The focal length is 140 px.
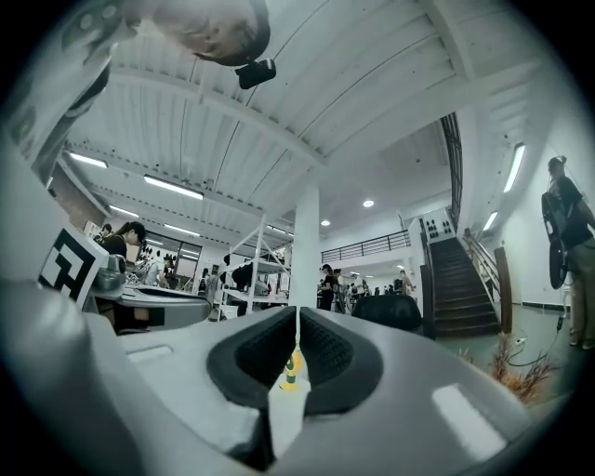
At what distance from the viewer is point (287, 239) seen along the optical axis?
2.07m

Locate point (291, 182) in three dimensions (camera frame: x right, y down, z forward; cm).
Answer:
(-9.6, -97.5, 240.5)

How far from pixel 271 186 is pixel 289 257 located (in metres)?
1.41

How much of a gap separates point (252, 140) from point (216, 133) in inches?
20.42

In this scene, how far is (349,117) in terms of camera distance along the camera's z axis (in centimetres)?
127.2

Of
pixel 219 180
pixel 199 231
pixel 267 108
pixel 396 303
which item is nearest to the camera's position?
pixel 396 303

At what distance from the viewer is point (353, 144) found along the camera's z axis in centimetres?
149.3

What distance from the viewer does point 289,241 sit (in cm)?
213.0

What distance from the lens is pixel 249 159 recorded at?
1943 millimetres

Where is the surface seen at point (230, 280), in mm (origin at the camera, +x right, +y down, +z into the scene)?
(-1510, 968, 2948)

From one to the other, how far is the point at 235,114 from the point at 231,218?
3073 millimetres

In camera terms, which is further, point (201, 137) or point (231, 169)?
point (231, 169)

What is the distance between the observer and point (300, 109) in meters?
1.24

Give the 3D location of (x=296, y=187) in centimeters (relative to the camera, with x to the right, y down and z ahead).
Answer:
(-1.3, -86.5, 234.4)

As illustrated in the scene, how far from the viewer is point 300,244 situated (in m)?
1.76

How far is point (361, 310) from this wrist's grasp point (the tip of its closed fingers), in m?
0.73

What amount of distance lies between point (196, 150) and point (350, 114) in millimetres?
2204

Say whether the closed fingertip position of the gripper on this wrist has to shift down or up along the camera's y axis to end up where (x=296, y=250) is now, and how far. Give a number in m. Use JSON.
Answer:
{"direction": "down", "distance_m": 0.112}

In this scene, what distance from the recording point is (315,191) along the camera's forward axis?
2071 mm

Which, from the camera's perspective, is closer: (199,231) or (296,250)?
(296,250)

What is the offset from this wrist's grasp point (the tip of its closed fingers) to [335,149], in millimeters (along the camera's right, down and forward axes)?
(533, -1270, 1613)

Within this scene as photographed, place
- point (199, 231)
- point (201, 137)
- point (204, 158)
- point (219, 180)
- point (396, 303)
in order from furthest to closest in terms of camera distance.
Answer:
point (199, 231) > point (219, 180) > point (204, 158) > point (201, 137) > point (396, 303)

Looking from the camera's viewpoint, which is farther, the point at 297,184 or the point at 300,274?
the point at 297,184

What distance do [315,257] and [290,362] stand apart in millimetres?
1331

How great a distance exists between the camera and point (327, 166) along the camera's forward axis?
1796mm

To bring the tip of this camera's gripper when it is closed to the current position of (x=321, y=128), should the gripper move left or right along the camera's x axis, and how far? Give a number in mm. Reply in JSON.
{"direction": "right", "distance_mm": 303}

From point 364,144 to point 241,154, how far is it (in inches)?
66.96
